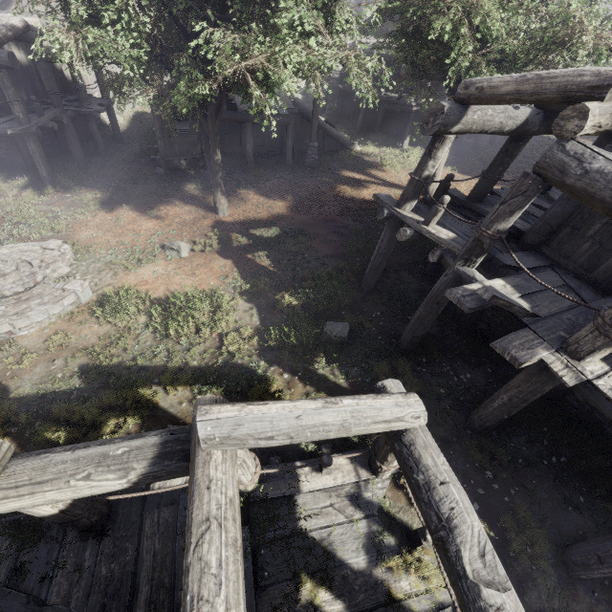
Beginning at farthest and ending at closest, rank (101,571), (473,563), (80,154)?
(80,154), (101,571), (473,563)

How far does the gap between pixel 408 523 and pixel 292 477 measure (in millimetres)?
2050

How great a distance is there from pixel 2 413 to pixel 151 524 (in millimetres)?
4117

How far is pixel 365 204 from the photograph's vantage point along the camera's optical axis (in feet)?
47.4

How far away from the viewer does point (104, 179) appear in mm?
14828

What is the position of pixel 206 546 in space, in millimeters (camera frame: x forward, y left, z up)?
(2211, 722, -1738)

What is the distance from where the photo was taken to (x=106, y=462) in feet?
10.4

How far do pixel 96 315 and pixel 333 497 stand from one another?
23.4ft

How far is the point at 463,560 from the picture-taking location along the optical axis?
2836mm

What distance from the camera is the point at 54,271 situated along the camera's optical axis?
367 inches

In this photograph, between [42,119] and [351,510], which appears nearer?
[351,510]

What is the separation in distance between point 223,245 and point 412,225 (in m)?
6.88

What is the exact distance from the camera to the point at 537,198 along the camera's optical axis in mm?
9242

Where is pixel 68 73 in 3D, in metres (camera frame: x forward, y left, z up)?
(17.30, 13.43, 13.16)

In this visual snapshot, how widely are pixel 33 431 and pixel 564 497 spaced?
32.6ft

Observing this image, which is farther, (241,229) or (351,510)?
(241,229)

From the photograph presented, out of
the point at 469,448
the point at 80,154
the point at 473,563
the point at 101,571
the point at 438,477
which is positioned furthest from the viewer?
the point at 80,154

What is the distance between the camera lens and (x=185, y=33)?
864cm

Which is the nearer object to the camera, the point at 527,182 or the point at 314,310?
the point at 527,182

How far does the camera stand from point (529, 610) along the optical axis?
4625 millimetres

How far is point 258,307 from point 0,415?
5816mm

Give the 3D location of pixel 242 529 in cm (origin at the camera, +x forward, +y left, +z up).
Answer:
(458, 95, -334)

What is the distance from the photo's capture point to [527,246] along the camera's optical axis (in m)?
6.76
